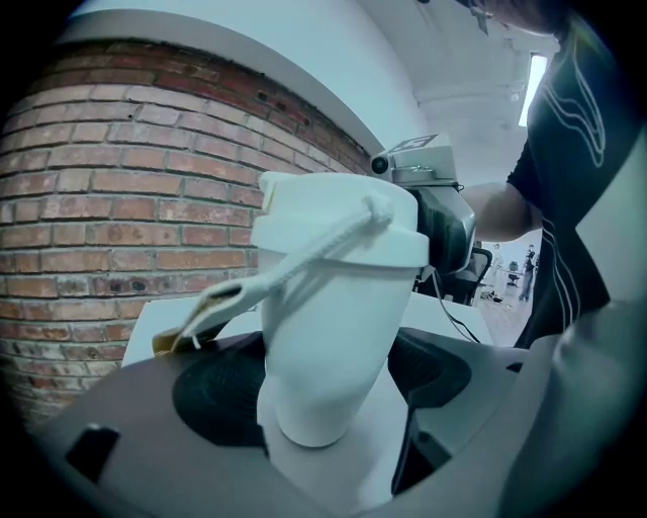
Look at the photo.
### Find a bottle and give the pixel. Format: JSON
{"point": [333, 333]}

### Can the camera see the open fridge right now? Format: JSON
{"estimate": false}

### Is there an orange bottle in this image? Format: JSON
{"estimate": false}

